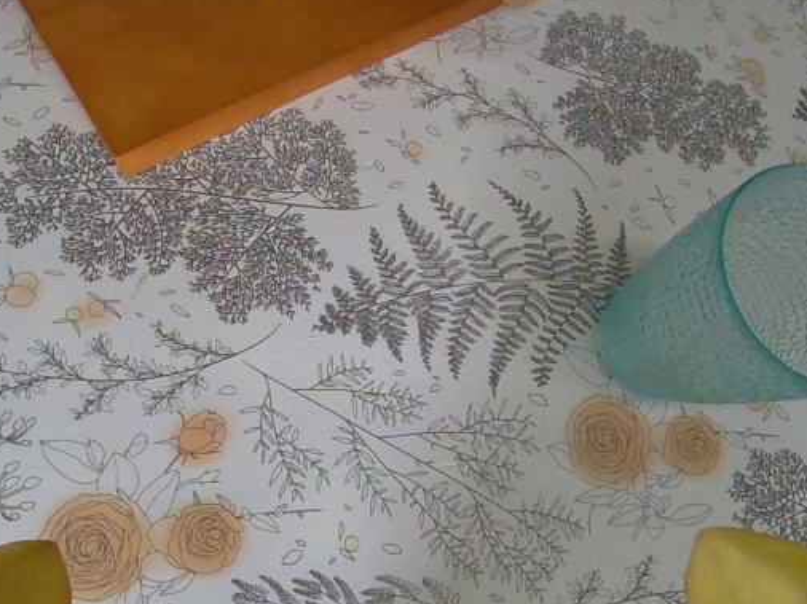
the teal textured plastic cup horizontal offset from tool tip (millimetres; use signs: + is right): 159
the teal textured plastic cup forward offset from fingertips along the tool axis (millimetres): 144
